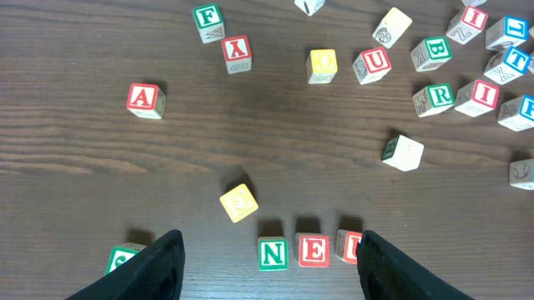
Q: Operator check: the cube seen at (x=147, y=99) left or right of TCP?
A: left
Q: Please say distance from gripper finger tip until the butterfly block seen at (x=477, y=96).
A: 351 millimetres
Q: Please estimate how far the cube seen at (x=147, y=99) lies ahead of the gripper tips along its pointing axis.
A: 217 millimetres
